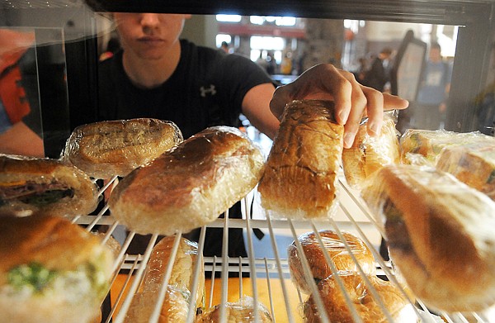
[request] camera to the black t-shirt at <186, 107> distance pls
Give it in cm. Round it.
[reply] Around 165 cm.
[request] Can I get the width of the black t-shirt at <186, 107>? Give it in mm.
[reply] Around 462 mm.
